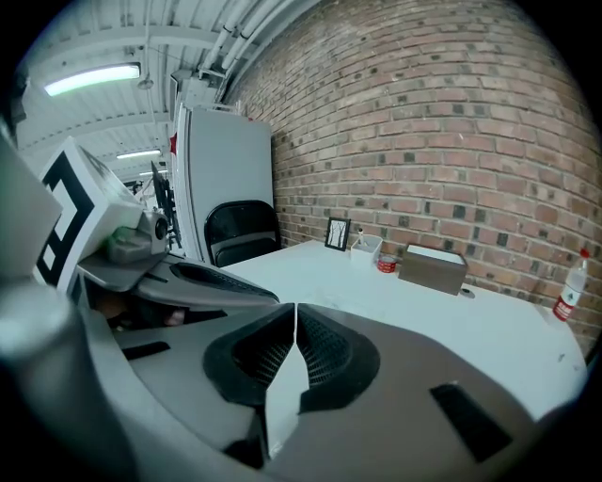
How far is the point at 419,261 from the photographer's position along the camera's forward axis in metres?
0.344

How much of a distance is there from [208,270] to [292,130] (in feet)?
3.098

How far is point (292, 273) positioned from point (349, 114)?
2.342 ft

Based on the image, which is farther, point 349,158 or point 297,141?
point 297,141

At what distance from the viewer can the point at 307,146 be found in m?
0.710

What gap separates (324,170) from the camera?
67.4 cm

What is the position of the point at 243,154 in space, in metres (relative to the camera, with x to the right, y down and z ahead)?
(-0.328, -0.472, 0.719)

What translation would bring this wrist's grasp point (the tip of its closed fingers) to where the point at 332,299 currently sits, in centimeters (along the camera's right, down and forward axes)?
(9.1, 11.1, 24.1)

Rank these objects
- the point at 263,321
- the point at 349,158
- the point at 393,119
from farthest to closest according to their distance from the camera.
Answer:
the point at 349,158, the point at 393,119, the point at 263,321

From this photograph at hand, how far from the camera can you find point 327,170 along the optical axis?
0.658 meters

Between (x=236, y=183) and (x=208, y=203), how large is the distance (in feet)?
0.637

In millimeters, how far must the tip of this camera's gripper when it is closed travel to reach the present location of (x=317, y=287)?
316

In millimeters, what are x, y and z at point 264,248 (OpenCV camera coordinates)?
(-226, 70, 888)

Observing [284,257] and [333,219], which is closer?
[284,257]

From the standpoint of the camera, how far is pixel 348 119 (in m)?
0.506

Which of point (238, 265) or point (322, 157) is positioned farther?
point (322, 157)

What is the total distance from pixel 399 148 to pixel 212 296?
642 millimetres

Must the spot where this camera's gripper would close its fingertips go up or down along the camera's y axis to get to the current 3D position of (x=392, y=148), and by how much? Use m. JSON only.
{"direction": "up", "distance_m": 0.384}

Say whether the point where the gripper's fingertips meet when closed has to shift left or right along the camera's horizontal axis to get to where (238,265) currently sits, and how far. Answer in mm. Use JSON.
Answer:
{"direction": "left", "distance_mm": 243}

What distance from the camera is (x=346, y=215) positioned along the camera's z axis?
641mm

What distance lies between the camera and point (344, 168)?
1.938 feet

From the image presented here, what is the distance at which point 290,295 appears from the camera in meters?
0.373

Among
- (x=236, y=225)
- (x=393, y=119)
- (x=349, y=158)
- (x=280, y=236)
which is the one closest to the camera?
(x=393, y=119)

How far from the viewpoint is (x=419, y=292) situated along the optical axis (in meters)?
0.324

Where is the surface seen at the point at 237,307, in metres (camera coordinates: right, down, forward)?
(-0.040, 0.045, 0.082)

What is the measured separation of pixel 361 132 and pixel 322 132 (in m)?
0.219

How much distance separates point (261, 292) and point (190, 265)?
2.69 inches
